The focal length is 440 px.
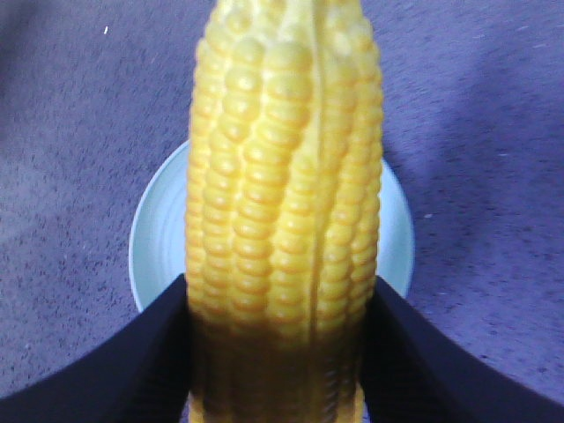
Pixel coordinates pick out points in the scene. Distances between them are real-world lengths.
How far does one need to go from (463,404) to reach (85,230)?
356mm

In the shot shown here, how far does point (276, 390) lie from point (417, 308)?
0.730 feet

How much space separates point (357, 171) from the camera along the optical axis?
0.089 m

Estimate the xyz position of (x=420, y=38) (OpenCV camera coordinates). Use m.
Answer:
(0.116, -0.134, 0.368)

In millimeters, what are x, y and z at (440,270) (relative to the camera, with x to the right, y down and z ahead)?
(108, 50, 299)

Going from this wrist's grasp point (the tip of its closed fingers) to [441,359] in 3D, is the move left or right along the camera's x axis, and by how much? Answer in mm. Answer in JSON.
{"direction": "right", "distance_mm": 28}

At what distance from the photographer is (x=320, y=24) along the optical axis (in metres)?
0.083

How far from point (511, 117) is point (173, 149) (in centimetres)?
27.1

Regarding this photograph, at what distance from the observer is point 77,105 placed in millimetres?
416

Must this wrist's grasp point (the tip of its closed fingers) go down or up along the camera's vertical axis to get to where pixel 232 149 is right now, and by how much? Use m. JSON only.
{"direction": "up", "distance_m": 0.039}

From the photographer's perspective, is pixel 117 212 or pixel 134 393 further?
pixel 117 212

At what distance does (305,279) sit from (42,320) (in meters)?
0.328

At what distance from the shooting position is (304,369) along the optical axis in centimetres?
9.2

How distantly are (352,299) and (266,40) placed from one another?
0.057 meters

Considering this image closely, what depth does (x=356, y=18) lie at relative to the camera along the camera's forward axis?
0.088m

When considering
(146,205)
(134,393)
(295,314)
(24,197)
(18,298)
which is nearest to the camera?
(134,393)

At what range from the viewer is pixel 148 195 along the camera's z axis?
0.329 meters

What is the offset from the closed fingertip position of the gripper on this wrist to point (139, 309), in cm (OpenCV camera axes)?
(-9.8, 4.7, 17.6)

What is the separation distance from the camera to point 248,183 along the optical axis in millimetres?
84

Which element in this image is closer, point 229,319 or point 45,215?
point 229,319

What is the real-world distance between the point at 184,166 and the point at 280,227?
263 millimetres

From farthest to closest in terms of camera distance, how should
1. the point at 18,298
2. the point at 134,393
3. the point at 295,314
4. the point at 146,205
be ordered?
the point at 18,298 → the point at 146,205 → the point at 295,314 → the point at 134,393

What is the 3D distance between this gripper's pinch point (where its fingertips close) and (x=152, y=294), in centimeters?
20.9

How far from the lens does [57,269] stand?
14.00 inches

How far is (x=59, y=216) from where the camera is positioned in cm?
37.4

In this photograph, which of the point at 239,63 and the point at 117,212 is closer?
the point at 239,63

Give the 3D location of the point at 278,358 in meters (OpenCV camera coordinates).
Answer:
(-0.001, 0.034, 0.091)
